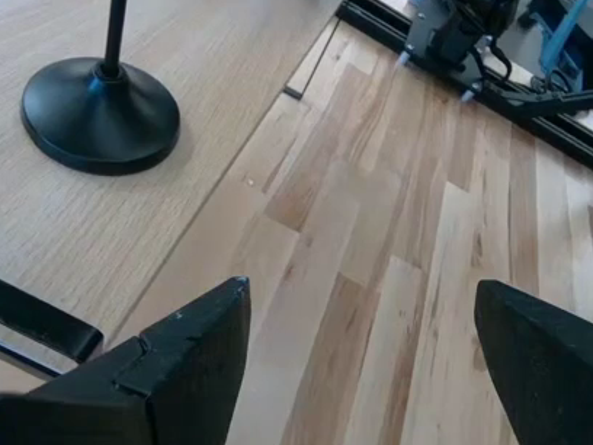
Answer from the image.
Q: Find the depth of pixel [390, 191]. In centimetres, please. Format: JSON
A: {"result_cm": 50.8}
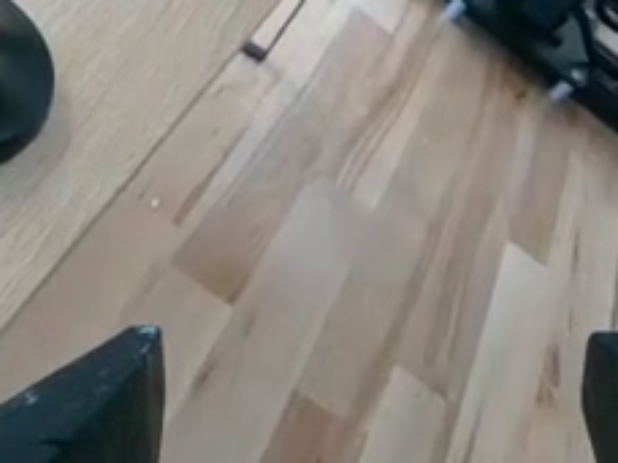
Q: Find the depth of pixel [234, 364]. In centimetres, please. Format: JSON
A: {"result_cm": 41.6}
